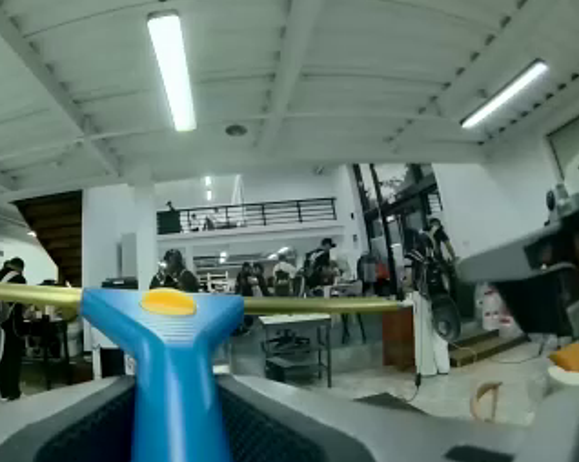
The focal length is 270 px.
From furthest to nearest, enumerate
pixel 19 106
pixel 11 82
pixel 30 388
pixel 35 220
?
1. pixel 35 220
2. pixel 30 388
3. pixel 19 106
4. pixel 11 82

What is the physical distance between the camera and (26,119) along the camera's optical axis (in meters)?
1.660

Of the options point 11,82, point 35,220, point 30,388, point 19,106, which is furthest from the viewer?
point 35,220

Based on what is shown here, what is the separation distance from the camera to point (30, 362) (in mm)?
2009

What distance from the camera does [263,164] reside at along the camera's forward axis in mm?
3522

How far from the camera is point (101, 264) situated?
3099 mm

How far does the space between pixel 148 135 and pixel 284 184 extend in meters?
4.721

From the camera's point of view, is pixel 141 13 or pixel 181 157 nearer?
pixel 141 13

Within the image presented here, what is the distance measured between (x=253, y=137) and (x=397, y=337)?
289.6cm

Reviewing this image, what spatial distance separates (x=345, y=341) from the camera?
141.37 inches

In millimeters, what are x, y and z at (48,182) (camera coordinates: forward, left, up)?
(2584, 3007, 713)

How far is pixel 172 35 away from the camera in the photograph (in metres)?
1.294

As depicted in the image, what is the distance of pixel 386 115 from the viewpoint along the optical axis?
2.994 m

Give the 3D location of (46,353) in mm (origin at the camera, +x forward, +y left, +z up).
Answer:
(1933, 2444, -1345)

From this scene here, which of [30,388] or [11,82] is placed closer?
[11,82]

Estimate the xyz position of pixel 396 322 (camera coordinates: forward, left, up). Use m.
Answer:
(3.345, -1.304, -1.047)

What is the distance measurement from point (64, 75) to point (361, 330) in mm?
4365

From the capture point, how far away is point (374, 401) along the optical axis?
86.9 cm

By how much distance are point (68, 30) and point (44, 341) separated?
3.049 m

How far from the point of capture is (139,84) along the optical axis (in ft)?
6.257

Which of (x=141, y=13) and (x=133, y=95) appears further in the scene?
(x=133, y=95)

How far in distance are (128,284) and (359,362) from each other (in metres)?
3.027

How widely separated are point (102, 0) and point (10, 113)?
4.854 feet
